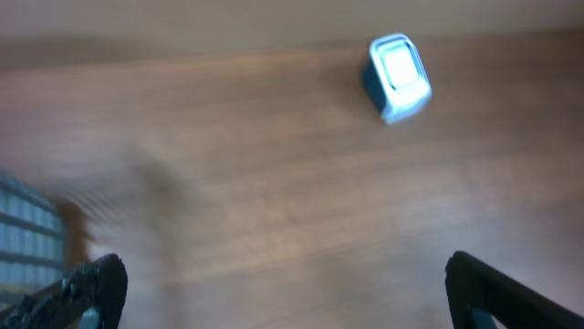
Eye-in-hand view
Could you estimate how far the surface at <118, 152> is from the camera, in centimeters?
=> ~46.2 centimeters
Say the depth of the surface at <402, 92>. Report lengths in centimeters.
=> ~50.5 centimeters
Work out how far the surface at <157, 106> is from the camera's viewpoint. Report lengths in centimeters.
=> ~49.9 centimeters
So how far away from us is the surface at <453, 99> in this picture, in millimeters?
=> ~596 millimeters
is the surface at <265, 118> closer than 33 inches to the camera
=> yes
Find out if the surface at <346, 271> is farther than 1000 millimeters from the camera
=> no
